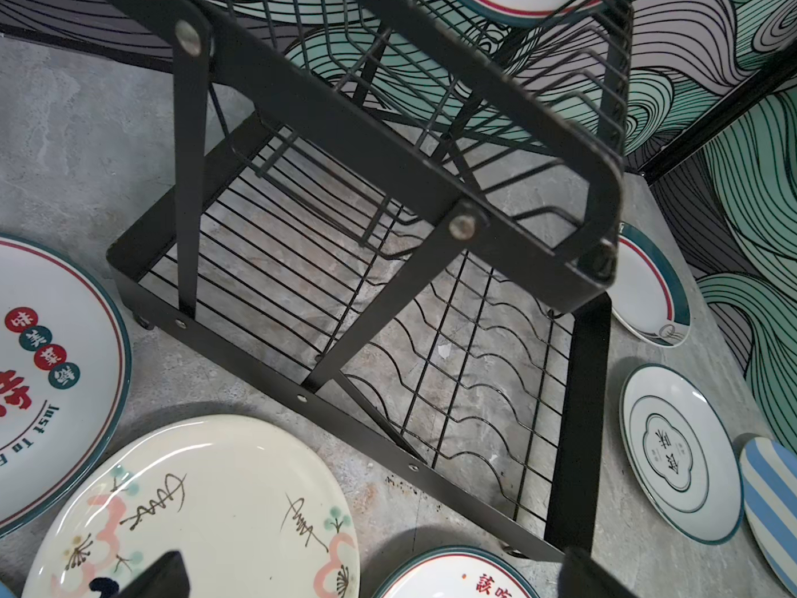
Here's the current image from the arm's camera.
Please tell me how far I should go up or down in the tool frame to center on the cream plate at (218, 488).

Down by 12.6 centimeters

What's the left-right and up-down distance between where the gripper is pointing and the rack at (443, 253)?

Right by 2.6 centimeters and up by 5.4 centimeters

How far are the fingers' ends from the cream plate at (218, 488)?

22.3 centimeters

